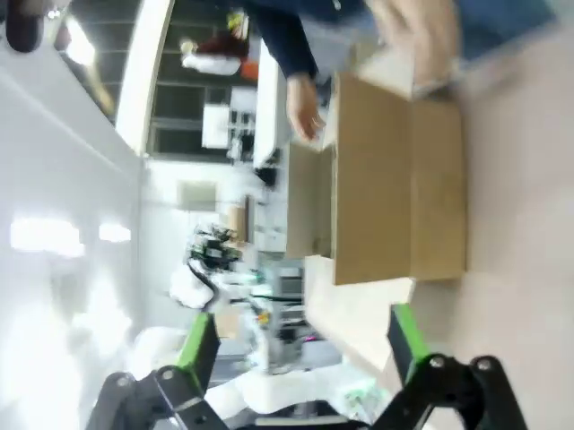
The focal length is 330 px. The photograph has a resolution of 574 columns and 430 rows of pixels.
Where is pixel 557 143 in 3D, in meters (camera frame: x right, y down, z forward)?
(0.312, -0.092, 0.267)

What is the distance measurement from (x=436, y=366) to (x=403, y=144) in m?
0.37

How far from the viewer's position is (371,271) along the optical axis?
391mm

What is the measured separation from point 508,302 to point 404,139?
0.858 ft

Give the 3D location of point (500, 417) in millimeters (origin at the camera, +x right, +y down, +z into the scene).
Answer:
(59, 52, 63)

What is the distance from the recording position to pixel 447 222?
41.8 cm

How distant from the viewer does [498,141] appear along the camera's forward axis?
1.220 ft

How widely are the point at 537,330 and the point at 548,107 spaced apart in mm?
265

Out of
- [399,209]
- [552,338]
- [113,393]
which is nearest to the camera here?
[113,393]

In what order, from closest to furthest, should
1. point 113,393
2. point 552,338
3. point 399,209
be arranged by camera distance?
point 113,393, point 552,338, point 399,209

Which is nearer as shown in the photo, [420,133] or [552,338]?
[552,338]

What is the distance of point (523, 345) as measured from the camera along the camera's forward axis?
1.018 feet

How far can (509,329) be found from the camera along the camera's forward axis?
1.121 feet

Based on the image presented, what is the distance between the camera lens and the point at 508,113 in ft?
1.13

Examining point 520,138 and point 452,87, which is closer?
point 520,138

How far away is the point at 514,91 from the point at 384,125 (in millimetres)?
191

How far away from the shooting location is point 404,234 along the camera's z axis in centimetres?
40.6

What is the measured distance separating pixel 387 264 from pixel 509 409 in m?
0.34

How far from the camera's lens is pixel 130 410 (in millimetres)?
84

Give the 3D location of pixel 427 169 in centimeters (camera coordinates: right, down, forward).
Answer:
(19.9, -7.6, 41.4)

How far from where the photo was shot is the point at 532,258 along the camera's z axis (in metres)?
0.32

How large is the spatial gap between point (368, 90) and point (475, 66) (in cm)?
18.8
